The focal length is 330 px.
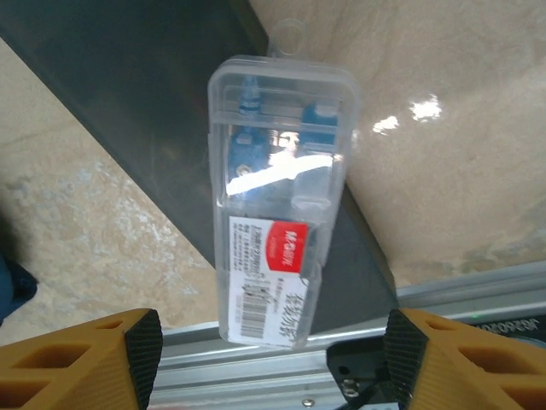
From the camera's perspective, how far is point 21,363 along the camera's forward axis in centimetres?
6.4

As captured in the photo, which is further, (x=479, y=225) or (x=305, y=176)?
(x=479, y=225)

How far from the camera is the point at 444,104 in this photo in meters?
0.128

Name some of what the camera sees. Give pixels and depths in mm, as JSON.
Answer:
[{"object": "red label", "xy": [287, 246], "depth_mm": 117}, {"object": "long flat black case", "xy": [145, 103], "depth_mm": 110}]

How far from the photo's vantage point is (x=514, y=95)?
4.85 inches

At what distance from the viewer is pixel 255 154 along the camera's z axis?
0.100 metres

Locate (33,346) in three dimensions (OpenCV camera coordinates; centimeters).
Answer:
(-5.1, 3.0, 6.9)

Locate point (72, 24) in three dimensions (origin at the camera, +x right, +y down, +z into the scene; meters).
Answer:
(-0.059, -0.053, 0.097)

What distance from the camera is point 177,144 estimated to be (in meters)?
0.118

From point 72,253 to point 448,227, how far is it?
207 millimetres

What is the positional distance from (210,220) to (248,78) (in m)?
0.066

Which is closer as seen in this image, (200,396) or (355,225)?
(355,225)

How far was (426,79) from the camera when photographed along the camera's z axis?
4.85 inches

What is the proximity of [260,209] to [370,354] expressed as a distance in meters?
0.163

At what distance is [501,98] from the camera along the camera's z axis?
0.409 feet

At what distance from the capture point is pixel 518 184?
0.145 metres

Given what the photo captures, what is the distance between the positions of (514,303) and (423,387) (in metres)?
0.153

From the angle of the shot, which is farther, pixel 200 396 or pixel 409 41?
pixel 200 396
